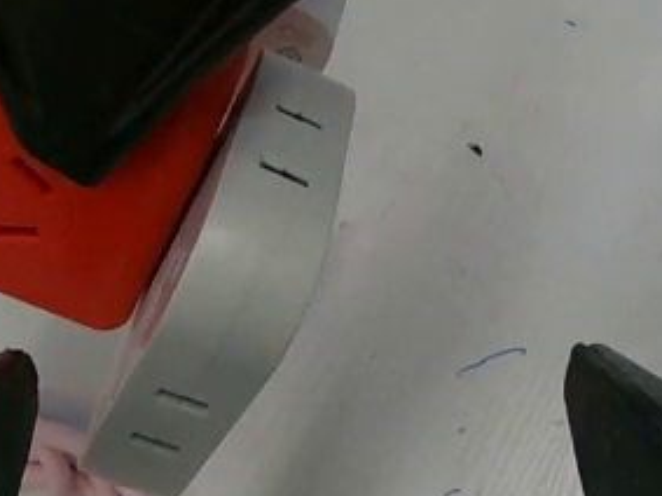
Operator: So how far away from us is pixel (452, 45) in this picture?
(A) 19.1 inches
(B) 13.3 inches
Robot: B
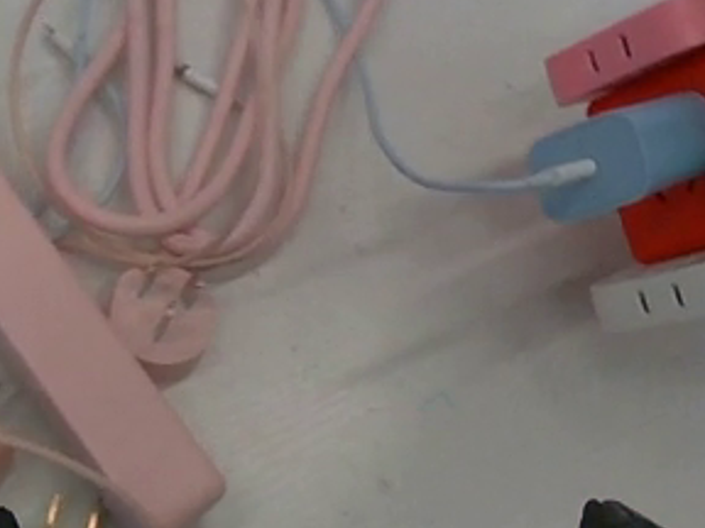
Operator: So how far away from us is pixel (243, 451) in this picture?
(A) 27.0 inches
(B) 12.4 inches
Robot: B
